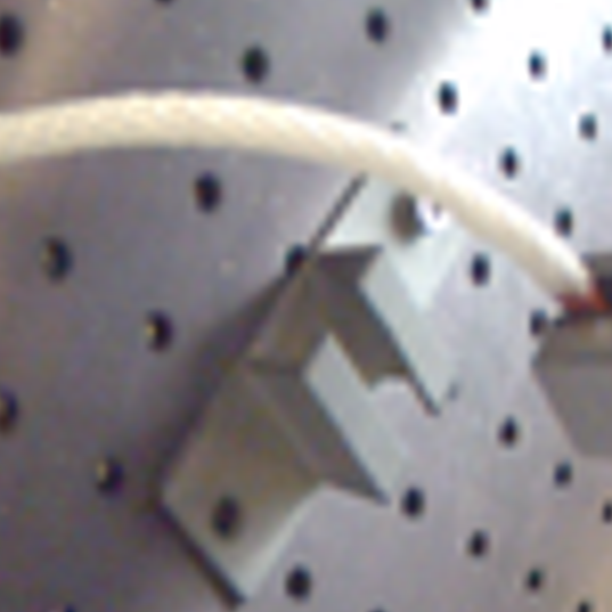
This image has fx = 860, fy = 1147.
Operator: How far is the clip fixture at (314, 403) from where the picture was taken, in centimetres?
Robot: 17 cm
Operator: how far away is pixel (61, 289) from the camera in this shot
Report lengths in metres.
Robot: 0.17 m
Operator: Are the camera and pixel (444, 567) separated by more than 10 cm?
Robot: yes
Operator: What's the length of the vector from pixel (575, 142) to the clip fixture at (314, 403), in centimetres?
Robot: 12 cm
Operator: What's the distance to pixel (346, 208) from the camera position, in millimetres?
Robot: 199 mm
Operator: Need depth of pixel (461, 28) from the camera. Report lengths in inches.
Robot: 9 in
